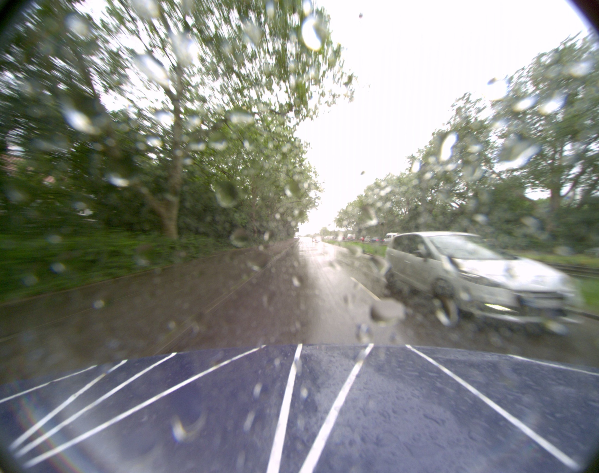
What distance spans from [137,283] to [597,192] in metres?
36.3

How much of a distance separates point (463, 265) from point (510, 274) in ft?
2.27

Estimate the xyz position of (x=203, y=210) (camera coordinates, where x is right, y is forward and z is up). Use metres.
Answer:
(-8.37, 18.13, 2.42)

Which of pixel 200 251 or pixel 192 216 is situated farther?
pixel 192 216

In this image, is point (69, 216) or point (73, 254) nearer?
point (73, 254)

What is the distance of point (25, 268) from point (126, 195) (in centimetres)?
1079

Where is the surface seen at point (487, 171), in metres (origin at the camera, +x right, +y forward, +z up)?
(23.22, 26.22, 8.35)

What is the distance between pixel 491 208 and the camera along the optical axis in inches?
1192

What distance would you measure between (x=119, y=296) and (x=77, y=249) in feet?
6.59

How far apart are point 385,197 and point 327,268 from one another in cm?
4808

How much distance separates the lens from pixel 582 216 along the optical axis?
60.2 ft

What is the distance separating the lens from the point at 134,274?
25.6ft

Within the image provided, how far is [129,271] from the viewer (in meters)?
7.34

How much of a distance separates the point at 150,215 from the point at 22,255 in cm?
813

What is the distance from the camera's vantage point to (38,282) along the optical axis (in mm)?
5053

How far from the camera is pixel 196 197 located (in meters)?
17.9

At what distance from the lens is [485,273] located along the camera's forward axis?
382 cm

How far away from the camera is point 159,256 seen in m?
9.20

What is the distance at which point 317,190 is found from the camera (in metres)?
38.2

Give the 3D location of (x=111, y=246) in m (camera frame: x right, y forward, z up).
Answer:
(-6.40, 7.13, -0.26)

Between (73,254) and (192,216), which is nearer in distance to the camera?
(73,254)

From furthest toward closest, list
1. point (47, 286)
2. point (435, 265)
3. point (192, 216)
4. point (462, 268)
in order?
point (192, 216) → point (47, 286) → point (435, 265) → point (462, 268)

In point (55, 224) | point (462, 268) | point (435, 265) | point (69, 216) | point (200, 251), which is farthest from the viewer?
point (200, 251)
